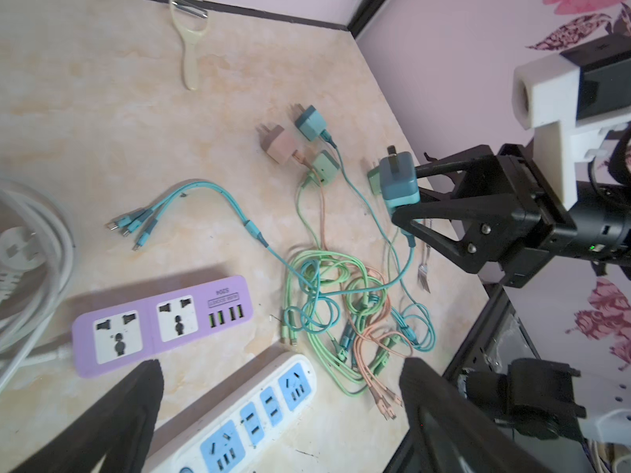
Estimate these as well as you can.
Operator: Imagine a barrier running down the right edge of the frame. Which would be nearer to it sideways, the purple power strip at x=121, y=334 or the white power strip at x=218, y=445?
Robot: the white power strip
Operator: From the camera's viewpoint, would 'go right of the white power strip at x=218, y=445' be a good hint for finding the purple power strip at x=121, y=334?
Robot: no
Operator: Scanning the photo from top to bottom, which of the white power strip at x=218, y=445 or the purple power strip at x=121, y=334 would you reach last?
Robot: the white power strip
